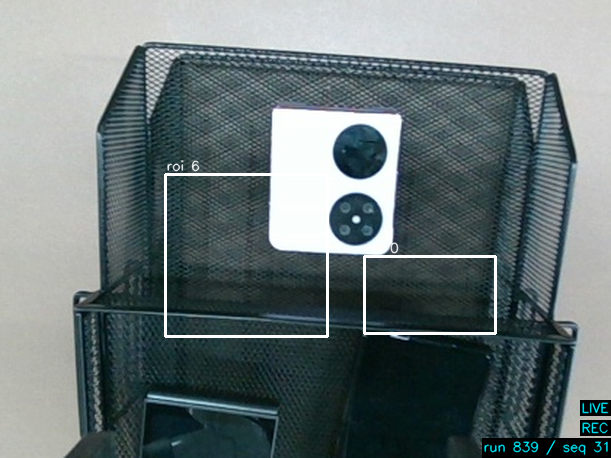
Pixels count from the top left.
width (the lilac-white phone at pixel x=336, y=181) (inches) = 2.9
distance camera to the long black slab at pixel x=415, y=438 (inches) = 12.9
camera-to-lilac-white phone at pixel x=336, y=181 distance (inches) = 13.0
